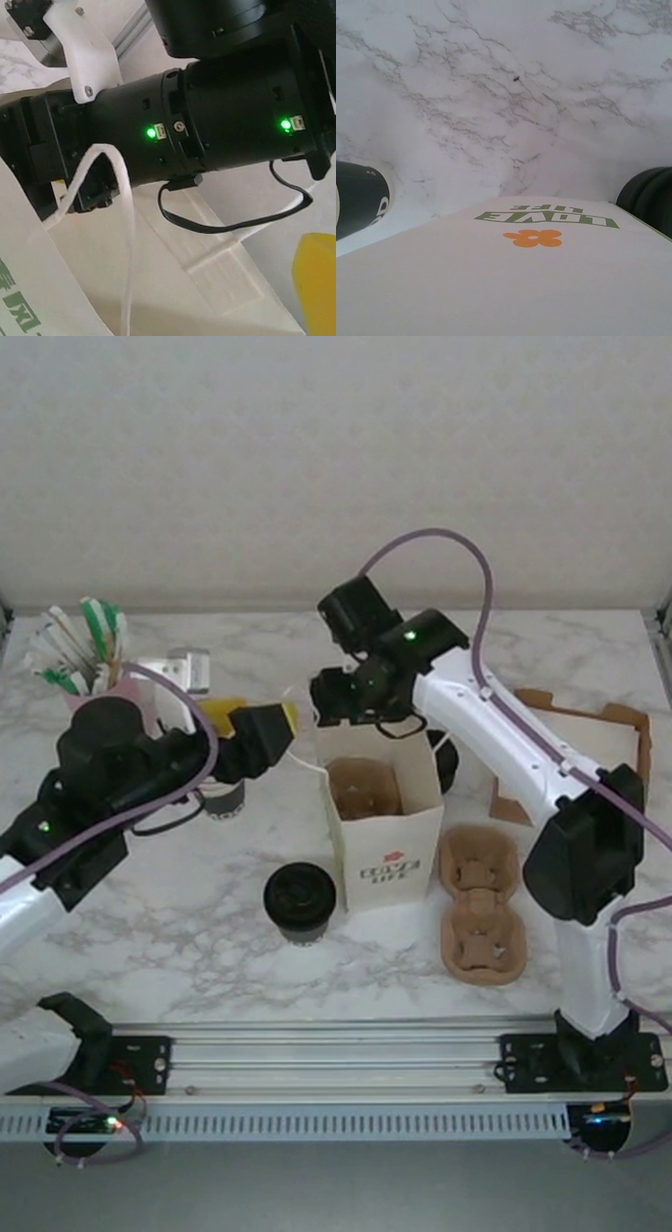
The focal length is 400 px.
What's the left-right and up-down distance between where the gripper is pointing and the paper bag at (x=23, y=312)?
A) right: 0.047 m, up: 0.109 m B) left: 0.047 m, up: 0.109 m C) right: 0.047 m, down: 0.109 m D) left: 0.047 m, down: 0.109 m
D)
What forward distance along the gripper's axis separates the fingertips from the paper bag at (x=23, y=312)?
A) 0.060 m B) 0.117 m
A)
